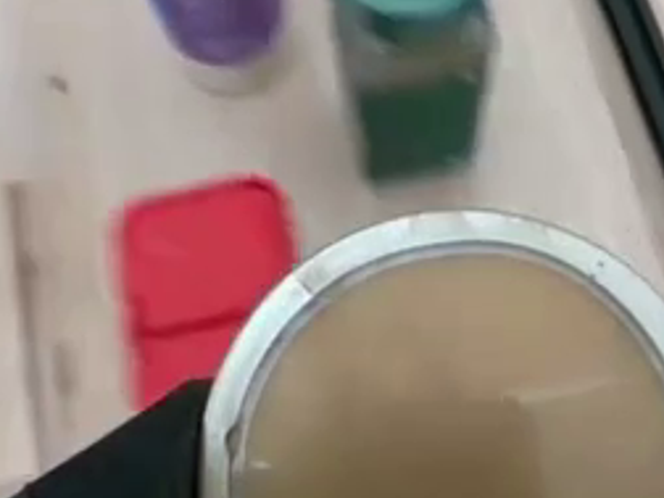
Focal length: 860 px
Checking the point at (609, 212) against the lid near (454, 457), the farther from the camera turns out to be the point at (609, 212).
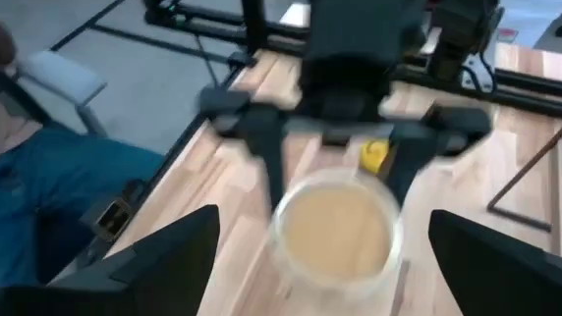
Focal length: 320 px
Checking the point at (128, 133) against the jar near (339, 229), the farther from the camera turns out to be the point at (128, 133).
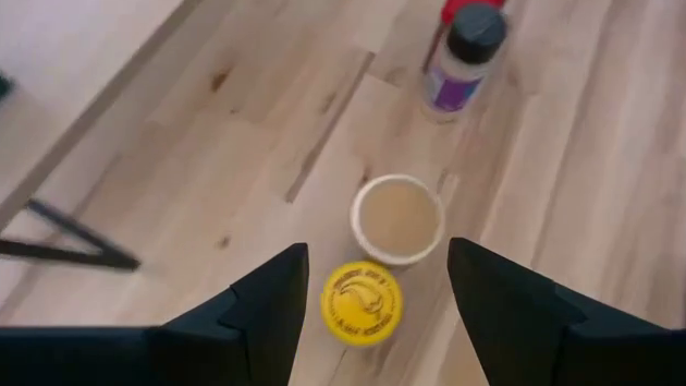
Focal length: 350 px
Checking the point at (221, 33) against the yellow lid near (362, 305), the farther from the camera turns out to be the point at (221, 33).
